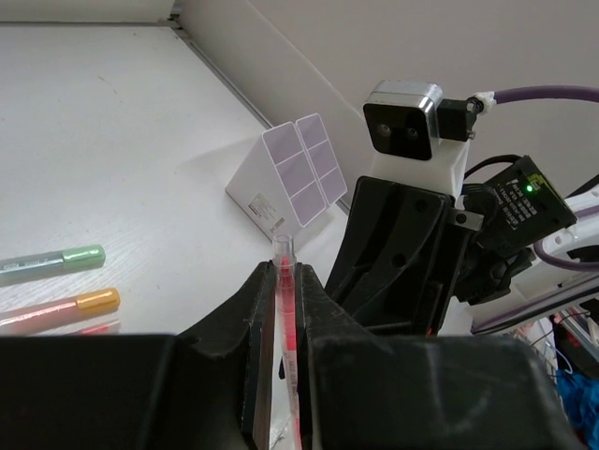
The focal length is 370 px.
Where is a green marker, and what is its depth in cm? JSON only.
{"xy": [21, 269], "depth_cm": 37.6}
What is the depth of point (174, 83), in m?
0.701
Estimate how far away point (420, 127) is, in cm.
20.6
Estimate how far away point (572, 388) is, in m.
0.989
